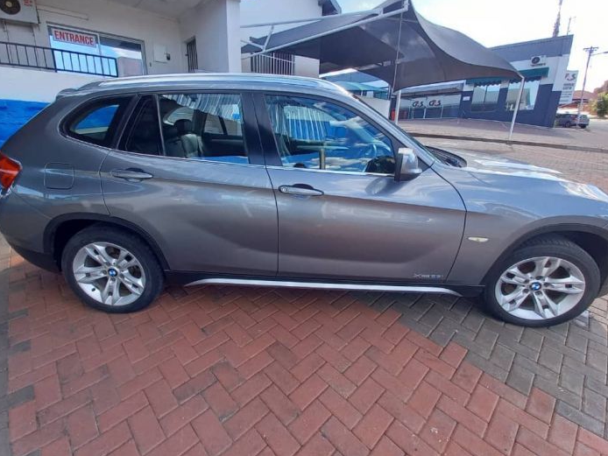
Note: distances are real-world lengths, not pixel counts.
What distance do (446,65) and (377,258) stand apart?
11.0 metres

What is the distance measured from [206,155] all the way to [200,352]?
1.36 meters

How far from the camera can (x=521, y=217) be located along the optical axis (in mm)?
2233

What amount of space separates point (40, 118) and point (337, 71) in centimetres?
1320

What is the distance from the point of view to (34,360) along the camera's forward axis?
2081 millimetres

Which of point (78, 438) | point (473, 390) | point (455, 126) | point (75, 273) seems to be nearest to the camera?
point (78, 438)

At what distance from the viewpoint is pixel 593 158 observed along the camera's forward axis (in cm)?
1216

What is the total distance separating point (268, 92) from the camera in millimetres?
2215

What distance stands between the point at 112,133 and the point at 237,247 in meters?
1.21

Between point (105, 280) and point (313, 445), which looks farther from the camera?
point (105, 280)

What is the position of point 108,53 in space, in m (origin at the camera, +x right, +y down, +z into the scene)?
(-4.96, -4.42, 7.81)

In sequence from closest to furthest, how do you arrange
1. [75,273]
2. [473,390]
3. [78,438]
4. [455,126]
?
[78,438]
[473,390]
[75,273]
[455,126]

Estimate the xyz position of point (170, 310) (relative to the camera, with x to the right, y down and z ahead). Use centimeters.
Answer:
(-109, 66, 261)

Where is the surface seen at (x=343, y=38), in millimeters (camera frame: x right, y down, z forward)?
(1199, -5812, 9736)

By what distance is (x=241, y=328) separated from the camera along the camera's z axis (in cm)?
244

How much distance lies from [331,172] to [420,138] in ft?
50.2

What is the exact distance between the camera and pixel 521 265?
8.08ft

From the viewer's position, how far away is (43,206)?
7.39ft

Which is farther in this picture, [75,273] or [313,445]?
[75,273]

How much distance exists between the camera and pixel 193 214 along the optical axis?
87.1 inches

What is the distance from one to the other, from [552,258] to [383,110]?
13097mm

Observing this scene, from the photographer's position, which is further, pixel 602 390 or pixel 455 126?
pixel 455 126

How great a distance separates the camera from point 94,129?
2263 mm
